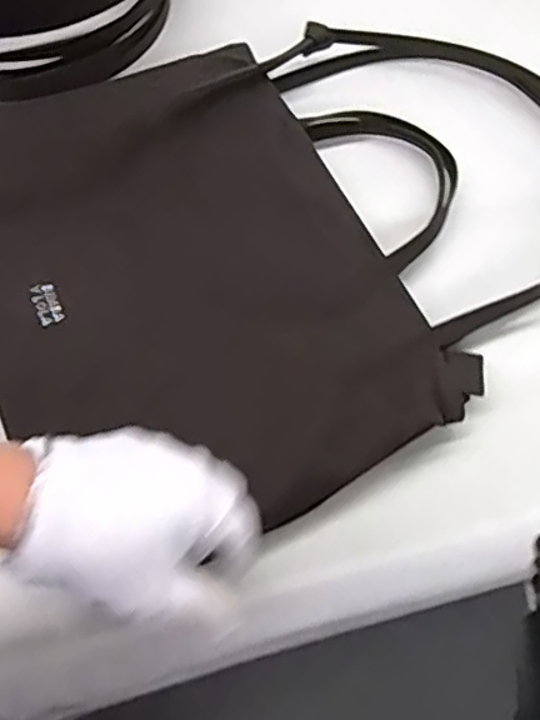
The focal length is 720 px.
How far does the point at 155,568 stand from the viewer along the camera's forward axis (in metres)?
0.365

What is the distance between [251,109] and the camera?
60.0 cm

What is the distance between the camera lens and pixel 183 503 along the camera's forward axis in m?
0.377

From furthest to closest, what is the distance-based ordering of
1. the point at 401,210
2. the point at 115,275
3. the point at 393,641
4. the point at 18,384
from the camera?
the point at 393,641 > the point at 401,210 > the point at 115,275 > the point at 18,384

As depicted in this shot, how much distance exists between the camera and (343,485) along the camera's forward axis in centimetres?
51.1

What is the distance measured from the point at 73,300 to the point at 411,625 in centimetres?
101.5

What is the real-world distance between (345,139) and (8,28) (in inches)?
12.18

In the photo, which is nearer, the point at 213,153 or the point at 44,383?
the point at 44,383

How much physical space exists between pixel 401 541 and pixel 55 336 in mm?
268

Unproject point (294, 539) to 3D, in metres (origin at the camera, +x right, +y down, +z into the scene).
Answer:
(0.016, 0.113, 0.505)

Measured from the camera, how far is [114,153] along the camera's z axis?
56.8 centimetres

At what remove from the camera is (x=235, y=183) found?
1.909 feet

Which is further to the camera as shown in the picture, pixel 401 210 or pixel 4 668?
pixel 401 210

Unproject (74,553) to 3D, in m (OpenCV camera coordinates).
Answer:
(-0.087, 0.083, 0.350)

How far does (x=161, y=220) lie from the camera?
1.843ft

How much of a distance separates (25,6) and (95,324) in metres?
0.294

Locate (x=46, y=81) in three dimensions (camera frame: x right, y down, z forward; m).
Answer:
(-0.199, -0.247, 0.615)

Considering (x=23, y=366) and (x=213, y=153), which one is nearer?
(x=23, y=366)

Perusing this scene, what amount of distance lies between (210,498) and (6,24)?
45.5 cm

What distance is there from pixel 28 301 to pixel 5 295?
15mm

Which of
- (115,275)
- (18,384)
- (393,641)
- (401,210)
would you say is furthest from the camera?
(393,641)

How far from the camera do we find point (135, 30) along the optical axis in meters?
0.645

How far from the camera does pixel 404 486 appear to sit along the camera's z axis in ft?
1.698
